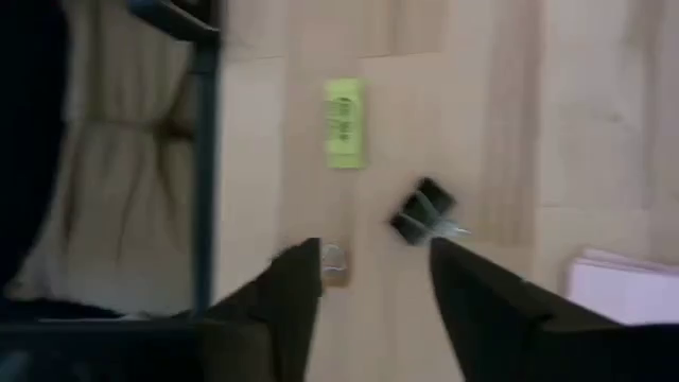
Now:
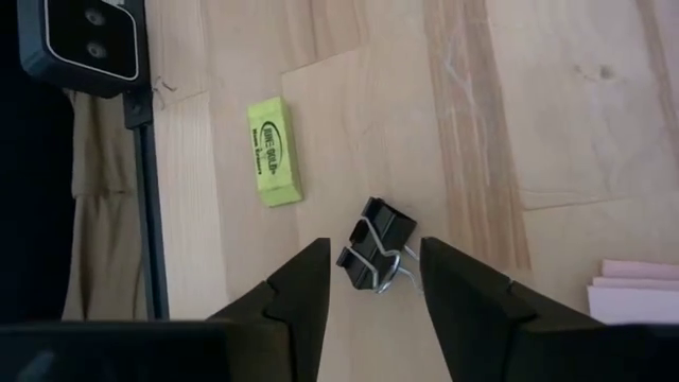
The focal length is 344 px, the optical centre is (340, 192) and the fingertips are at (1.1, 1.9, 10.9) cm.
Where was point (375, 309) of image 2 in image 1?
[415, 262]
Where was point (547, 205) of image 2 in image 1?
[556, 205]
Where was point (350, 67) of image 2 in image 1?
[423, 67]
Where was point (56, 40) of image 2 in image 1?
out of view
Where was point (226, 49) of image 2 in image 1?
[310, 23]
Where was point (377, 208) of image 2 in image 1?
[428, 186]
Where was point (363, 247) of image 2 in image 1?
[413, 213]
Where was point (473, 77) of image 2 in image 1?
[522, 99]
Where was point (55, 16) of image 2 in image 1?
out of view
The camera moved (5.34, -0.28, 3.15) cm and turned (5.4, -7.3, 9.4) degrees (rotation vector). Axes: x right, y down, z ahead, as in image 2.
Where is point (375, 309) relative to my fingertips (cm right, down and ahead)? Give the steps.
In image 1: (415, 262)
Lens distortion: small
Corrected for the turn = (415, 262) rotated by (-5.4, 7.3, -9.4) degrees = (479, 282)
Disparity in x = 479 - 375 = 104 px
Pixels from centre = 479 - 340 = 139 px
Depth = (focal length × move right - pixels from centre × move ahead) / disparity = (344 × 5.34 - 139 × 3.15) / 104 = (1836.96 - 437.85) / 104 = 1399.11 / 104 = 13.5 cm
Right of the camera = (x - centre x) × depth / focal length = (375 - 340) × 13.5 / 344 = 1.4 cm
Down from the camera = (y - centre y) × depth / focal length = (309 - 192) × 13.5 / 344 = 4.6 cm
Offset = (right, down, depth) - fingertips = (1.4, 4.6, 13.5) - (1.1, 1.9, 10.9) = (0.3, 2.7, 2.6) cm
Between the fingers? no
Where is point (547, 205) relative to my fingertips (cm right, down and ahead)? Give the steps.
In image 1: (556, 205)
Lens distortion: small
Corrected for the turn = (556, 205) rotated by (-5.4, 7.3, -9.4) degrees = (625, 197)
Disparity in x = 625 - 547 = 78 px
Pixels from centre = 625 - 340 = 285 px
Depth = (focal length × move right - pixels from centre × move ahead) / disparity = (344 × 5.34 - 285 × 3.15) / 78 = (1836.96 - 897.75) / 78 = 939.21 / 78 = 12.0 cm
Right of the camera = (x - centre x) × depth / focal length = (547 - 340) × 12.0 / 344 = 7.2 cm
Down from the camera = (y - centre y) × depth / focal length = (205 - 192) × 12.0 / 344 = 0.5 cm
Offset = (right, down, depth) - fingertips = (7.2, 0.5, 12.0) - (1.1, 1.9, 10.9) = (6.1, -1.4, 1.1) cm
Between the fingers? no
